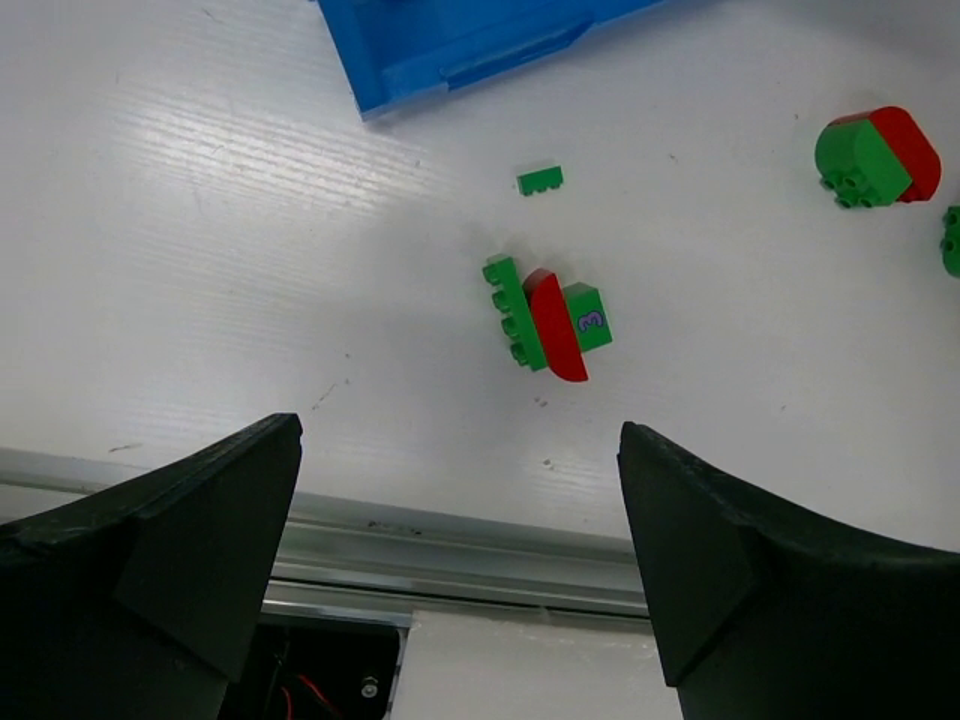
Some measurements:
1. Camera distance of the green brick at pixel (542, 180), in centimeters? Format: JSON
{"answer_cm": 32.3}
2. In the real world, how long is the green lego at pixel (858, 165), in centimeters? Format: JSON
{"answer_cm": 5.5}
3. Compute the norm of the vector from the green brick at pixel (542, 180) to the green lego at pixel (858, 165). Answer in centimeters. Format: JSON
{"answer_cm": 17.4}
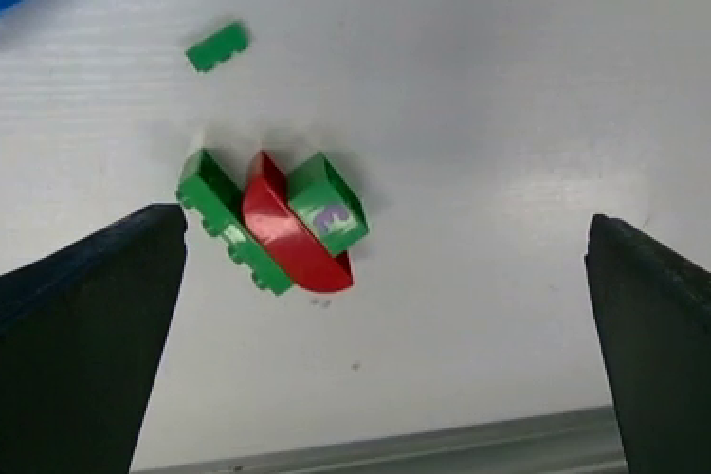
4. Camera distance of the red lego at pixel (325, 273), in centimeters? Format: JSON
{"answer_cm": 31.2}
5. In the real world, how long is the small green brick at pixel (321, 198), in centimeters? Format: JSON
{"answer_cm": 3.9}
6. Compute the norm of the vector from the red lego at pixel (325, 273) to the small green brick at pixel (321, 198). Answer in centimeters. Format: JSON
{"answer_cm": 3.4}
